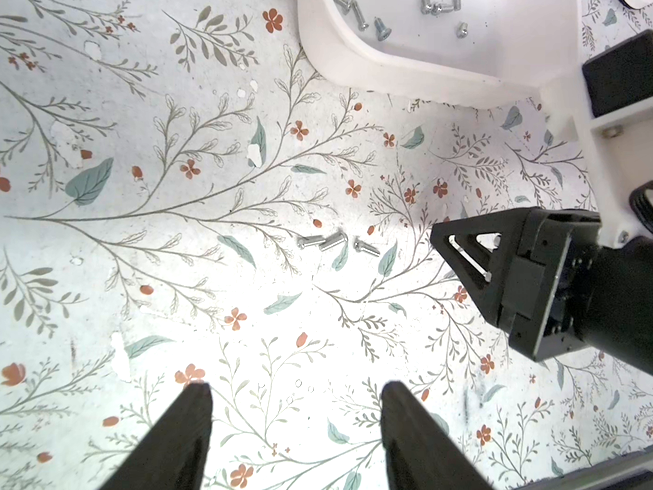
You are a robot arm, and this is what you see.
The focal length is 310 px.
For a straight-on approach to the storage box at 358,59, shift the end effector 0.036 m to the right and 0.085 m up.
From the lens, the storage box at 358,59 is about 0.197 m away.
